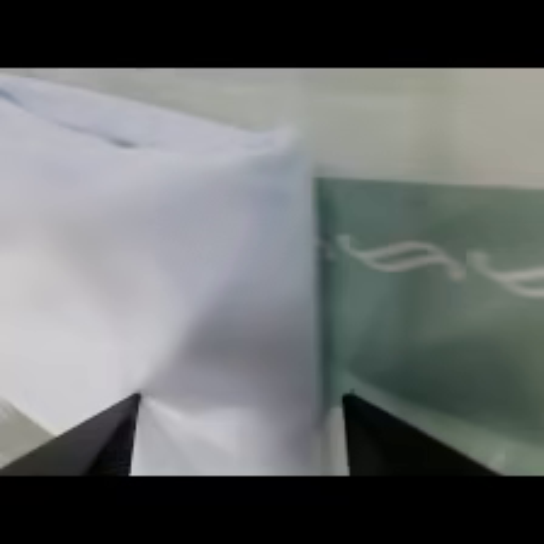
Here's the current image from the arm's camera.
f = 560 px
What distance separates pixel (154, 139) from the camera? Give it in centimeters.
17.3 cm.

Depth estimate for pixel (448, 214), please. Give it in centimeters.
12.5 cm.

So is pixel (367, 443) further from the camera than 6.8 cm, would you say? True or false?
True.

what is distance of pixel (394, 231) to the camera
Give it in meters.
0.136 m.

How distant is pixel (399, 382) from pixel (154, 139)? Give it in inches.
4.1 in.

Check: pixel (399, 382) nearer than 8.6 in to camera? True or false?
True.

